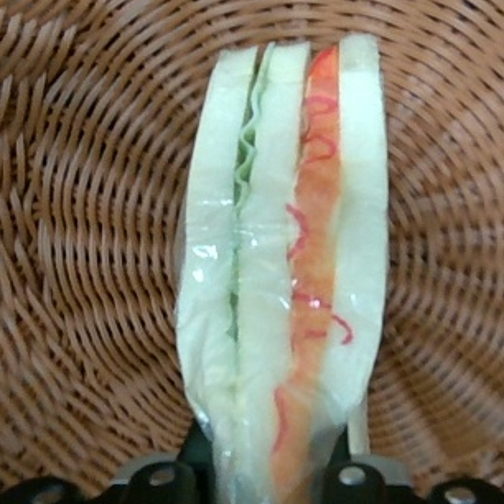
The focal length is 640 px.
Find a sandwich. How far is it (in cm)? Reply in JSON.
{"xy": [284, 315], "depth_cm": 14.3}
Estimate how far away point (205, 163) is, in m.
0.16
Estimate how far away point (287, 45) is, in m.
0.22
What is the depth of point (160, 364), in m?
0.25
